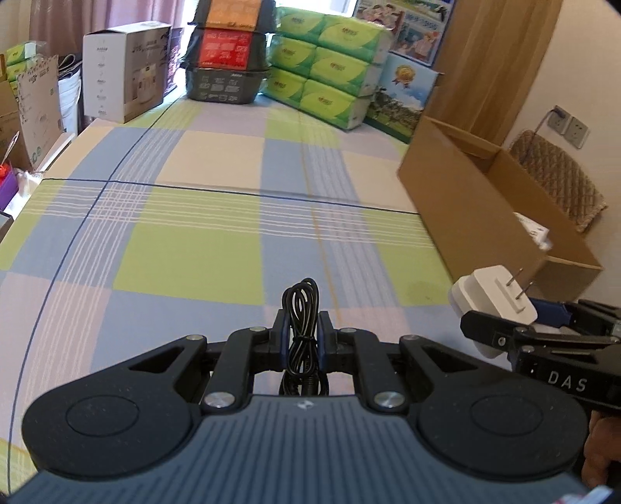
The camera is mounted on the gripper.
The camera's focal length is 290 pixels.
viewer distance to pixel (264, 196):
377 millimetres
closest to lens, pixel (63, 156) or pixel (426, 415):
pixel (426, 415)
camera-to-pixel (138, 279) distance:
243 millimetres
pixel (437, 109) range from camera:
776 millimetres
more remote of pixel (115, 389) and pixel (278, 366):
pixel (278, 366)
